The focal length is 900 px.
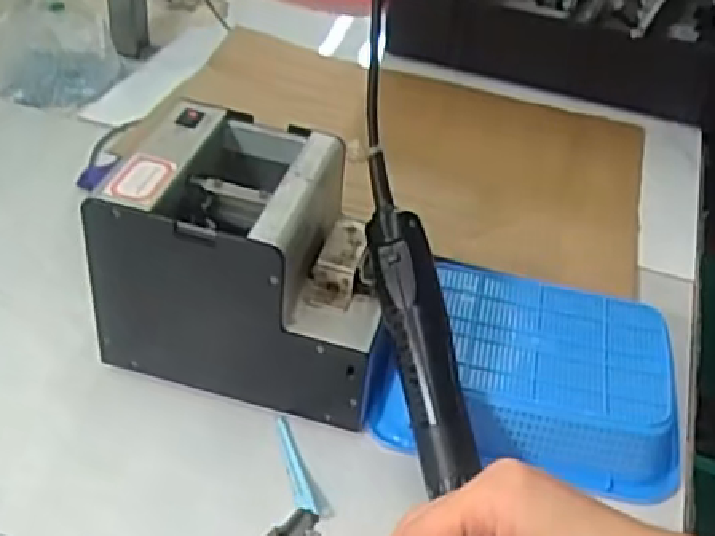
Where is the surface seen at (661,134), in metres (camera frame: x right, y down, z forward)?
(0.323, -0.142, 0.939)

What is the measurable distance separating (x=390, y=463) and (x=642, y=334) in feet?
0.638

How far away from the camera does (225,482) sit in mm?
563

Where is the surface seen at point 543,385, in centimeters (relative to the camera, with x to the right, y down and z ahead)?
(11.9, 7.5, 56.8)

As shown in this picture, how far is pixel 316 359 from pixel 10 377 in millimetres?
222

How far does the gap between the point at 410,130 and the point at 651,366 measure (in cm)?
38.7

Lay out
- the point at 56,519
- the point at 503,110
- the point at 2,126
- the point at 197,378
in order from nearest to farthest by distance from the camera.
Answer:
the point at 56,519, the point at 197,378, the point at 2,126, the point at 503,110

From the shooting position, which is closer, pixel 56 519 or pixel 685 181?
pixel 56 519

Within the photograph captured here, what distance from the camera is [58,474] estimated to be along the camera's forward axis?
0.564m

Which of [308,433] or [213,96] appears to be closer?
[308,433]

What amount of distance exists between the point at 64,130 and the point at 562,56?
0.504 meters

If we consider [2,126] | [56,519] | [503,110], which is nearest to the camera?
[56,519]

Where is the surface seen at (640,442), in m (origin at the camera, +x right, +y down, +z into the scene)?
(0.176, 0.109, 0.551)

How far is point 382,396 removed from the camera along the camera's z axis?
58.8cm

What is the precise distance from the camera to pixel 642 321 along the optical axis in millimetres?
618

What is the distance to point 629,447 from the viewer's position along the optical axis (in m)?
0.555

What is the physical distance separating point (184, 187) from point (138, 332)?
100 mm

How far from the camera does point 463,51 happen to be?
38.38 inches

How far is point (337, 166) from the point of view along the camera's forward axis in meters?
0.587

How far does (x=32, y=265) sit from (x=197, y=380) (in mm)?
186

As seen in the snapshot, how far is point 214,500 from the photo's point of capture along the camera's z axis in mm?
554

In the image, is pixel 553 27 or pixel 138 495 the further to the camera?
pixel 553 27

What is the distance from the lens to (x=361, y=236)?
57.8 cm
